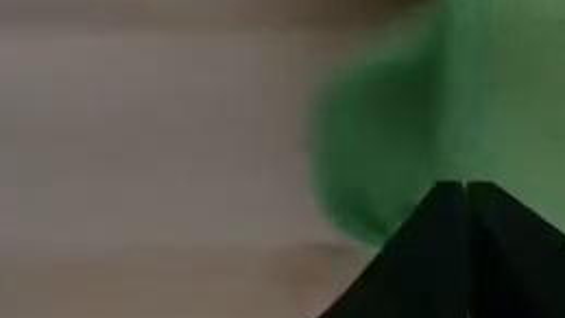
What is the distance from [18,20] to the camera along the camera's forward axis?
14.9 cm

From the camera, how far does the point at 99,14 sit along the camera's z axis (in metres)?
0.147

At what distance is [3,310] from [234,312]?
5.1 cm

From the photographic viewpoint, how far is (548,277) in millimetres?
69

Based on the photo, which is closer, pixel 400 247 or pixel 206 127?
pixel 400 247

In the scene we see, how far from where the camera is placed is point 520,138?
5.51 inches

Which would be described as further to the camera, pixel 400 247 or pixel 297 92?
pixel 297 92

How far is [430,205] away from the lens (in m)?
0.092

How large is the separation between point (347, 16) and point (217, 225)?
54mm

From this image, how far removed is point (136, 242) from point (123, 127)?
0.027 meters

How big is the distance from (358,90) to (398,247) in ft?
0.220

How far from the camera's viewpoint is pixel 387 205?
0.146 m

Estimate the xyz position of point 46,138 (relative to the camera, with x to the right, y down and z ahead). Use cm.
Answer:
(-4.8, -0.5, 15.7)

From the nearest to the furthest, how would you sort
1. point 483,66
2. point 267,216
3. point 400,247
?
1. point 400,247
2. point 483,66
3. point 267,216

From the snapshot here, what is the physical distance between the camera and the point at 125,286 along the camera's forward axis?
0.551 ft

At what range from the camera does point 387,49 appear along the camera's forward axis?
141 mm

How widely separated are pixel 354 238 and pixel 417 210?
6.2cm

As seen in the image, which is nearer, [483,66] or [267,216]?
[483,66]

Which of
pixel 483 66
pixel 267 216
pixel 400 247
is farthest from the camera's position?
pixel 267 216

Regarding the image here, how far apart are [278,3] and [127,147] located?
0.044m

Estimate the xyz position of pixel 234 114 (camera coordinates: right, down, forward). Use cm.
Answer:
(-0.9, -1.0, 15.2)

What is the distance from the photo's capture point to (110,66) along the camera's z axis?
0.494ft

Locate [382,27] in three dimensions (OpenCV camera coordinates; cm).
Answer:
(2.1, -2.7, 14.2)
